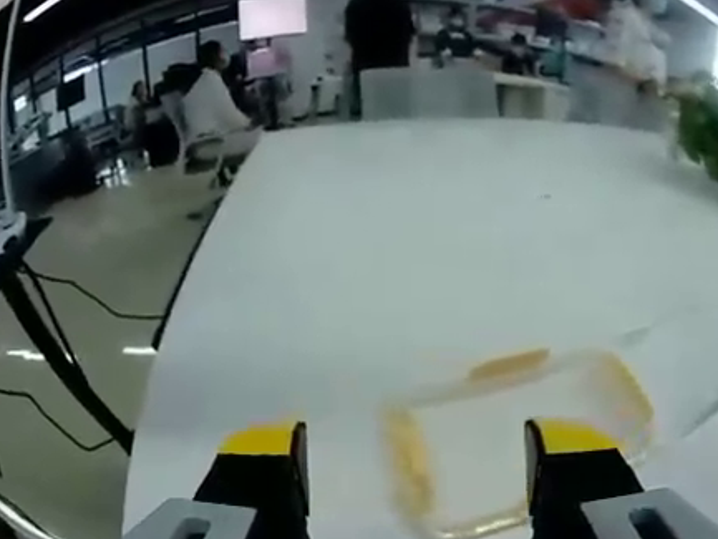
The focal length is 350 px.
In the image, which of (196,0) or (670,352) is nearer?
(670,352)

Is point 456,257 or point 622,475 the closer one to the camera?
point 622,475

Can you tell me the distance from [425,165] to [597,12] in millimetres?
6029

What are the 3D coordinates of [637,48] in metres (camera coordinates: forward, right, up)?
(0.943, 1.180, 0.988)

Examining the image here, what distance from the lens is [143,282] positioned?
190.0 centimetres

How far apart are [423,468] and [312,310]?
17.5 centimetres

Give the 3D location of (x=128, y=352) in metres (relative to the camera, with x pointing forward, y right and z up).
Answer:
(1.451, -1.174, -0.413)

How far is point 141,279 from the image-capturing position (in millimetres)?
1930

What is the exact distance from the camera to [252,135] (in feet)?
6.645

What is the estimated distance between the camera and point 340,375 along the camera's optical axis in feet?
0.847

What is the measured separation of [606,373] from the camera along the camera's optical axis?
0.713 feet

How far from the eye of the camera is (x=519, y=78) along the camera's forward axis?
8.944ft

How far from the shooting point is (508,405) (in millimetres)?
216

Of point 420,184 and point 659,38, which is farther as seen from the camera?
point 659,38

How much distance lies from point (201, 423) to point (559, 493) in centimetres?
24.5

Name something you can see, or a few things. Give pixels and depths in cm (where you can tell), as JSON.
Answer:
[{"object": "clear container", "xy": [518, 438]}, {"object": "white desk", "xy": [456, 224], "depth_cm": 42.5}]

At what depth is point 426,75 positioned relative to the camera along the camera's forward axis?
0.934 m

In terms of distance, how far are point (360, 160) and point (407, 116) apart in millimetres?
432
